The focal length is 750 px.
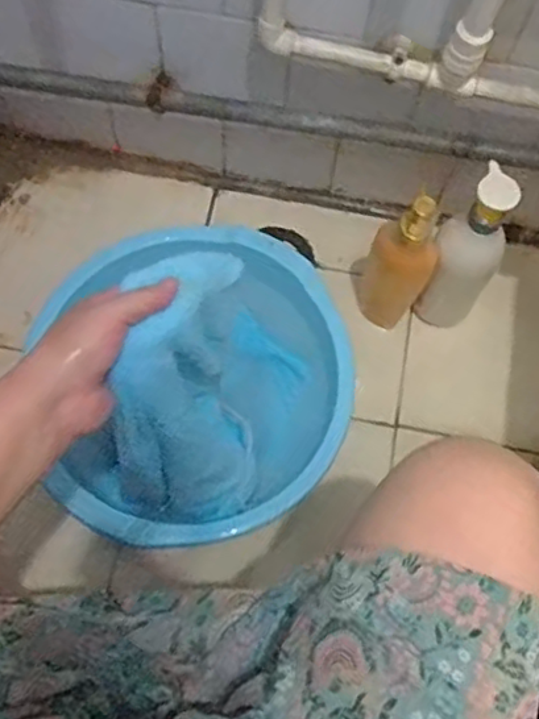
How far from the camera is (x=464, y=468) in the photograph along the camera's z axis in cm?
46.0

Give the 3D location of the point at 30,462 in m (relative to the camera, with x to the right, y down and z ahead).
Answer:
(-0.137, 0.059, 0.436)

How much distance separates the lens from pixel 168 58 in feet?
2.802

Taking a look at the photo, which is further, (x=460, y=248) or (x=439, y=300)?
(x=439, y=300)

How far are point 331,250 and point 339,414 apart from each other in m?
0.332

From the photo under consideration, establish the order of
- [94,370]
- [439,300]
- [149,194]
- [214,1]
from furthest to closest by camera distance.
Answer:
[149,194], [439,300], [214,1], [94,370]

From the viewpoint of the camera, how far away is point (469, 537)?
438 mm

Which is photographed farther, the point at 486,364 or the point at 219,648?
the point at 486,364

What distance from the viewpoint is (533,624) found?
16.85 inches

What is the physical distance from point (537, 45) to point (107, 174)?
59.5 centimetres

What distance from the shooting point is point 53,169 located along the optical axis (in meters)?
1.052

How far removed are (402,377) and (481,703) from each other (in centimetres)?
60.8

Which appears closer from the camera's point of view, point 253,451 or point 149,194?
point 253,451

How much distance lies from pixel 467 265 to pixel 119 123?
1.651 ft

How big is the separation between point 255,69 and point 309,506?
51.3 centimetres

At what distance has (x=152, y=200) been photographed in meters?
1.064

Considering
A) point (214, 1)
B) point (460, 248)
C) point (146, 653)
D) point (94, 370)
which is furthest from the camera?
point (460, 248)

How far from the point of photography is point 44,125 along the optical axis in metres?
1.021

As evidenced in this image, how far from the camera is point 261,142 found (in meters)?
1.028

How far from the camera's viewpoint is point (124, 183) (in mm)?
1055

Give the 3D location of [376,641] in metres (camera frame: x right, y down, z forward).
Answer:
(0.060, 0.159, 0.432)

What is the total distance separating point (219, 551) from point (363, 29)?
23.92 inches

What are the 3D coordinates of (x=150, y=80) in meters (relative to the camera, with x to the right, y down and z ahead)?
(-0.141, -0.332, 0.879)
